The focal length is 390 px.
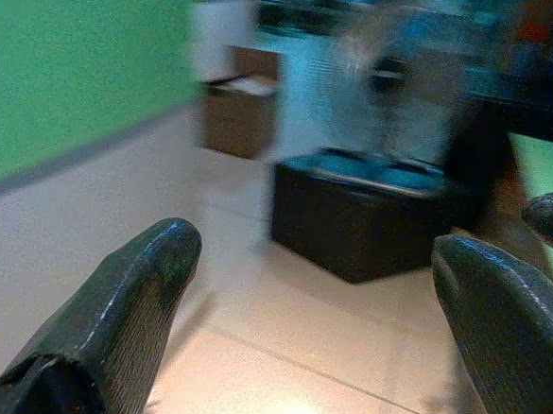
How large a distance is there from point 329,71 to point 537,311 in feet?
3.573

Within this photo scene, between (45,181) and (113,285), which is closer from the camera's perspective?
(113,285)

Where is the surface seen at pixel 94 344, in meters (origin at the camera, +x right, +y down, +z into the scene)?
(-0.028, 0.021, 0.059)

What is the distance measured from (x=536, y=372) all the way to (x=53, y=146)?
543 millimetres

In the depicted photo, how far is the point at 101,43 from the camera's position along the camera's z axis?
1.656ft

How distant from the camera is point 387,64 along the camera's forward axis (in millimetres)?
1000

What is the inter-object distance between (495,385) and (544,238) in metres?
0.115

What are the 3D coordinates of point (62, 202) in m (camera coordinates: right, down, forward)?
(-0.293, -0.006, 0.533)

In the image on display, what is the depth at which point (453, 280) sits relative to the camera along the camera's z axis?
0.090m

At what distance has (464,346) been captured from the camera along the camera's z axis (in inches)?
3.31

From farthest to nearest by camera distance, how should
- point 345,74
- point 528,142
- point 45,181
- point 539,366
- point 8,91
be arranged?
point 345,74 > point 528,142 > point 45,181 > point 8,91 > point 539,366

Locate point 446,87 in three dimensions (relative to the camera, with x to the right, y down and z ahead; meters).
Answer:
(0.443, -0.310, 1.003)

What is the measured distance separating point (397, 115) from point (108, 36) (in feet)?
2.672

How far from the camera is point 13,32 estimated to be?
0.404 m

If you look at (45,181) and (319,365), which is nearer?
(45,181)

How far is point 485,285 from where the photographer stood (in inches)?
3.09

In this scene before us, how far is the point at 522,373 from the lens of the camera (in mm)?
66

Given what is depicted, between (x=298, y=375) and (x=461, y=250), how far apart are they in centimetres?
92.9

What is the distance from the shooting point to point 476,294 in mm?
81

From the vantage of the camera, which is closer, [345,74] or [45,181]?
[45,181]

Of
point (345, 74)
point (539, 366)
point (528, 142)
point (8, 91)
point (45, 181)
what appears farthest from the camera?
point (345, 74)

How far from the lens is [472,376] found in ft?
0.266

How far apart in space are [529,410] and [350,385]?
37.49 inches
